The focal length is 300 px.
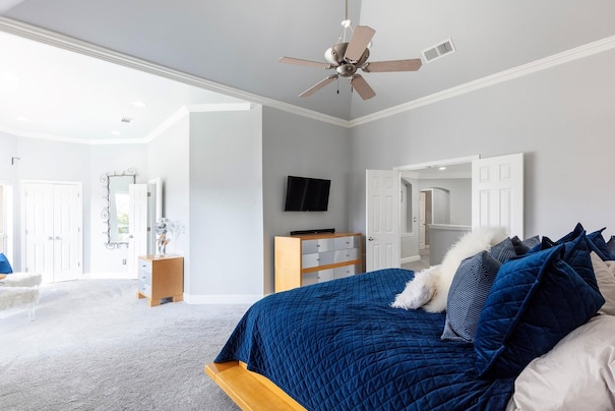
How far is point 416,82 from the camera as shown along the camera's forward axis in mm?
4300

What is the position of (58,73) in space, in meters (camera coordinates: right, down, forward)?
(-2.92, -1.55, 3.58)

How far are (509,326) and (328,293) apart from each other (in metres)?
1.24

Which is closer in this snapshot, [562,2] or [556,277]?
[556,277]

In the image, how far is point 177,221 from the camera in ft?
16.1

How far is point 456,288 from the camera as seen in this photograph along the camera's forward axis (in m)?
1.46

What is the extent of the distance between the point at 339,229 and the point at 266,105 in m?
2.44

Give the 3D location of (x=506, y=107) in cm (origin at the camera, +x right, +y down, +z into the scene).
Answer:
(246, -121, 378)

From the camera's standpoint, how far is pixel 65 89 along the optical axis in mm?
3965

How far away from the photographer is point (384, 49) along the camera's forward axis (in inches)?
155

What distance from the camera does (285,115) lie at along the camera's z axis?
189 inches

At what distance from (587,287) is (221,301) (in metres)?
4.21

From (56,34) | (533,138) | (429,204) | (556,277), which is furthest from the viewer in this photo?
(429,204)

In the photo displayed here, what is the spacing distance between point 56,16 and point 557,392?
165 inches

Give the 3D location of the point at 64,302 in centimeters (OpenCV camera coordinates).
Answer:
(-355, 142, 444)

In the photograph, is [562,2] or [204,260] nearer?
[562,2]

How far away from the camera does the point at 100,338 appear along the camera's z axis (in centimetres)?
313

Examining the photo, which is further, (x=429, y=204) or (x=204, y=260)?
(x=429, y=204)

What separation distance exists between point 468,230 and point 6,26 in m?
6.87

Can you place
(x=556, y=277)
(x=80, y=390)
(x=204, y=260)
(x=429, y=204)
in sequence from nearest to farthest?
1. (x=556, y=277)
2. (x=80, y=390)
3. (x=204, y=260)
4. (x=429, y=204)

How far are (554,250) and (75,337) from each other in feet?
13.3

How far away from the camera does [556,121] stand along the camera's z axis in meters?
3.41

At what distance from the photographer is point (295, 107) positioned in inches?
191
